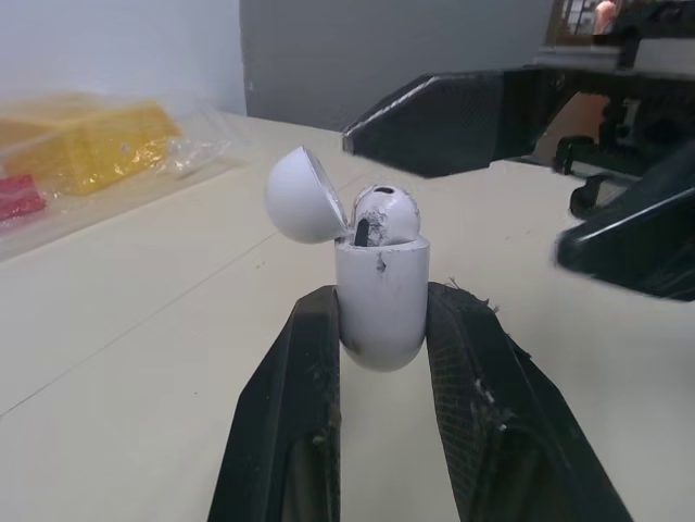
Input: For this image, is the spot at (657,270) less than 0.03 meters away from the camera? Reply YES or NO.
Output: NO
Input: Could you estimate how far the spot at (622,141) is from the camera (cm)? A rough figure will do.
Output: 11 centimeters.
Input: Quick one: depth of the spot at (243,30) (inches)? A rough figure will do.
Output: Maybe 32 inches.
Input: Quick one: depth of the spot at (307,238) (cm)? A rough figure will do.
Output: Close to 9 centimeters.
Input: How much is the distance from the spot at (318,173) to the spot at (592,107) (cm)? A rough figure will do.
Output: Roughly 8 centimeters in a straight line.
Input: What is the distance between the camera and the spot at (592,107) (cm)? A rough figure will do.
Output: Roughly 12 centimeters from the viewpoint.
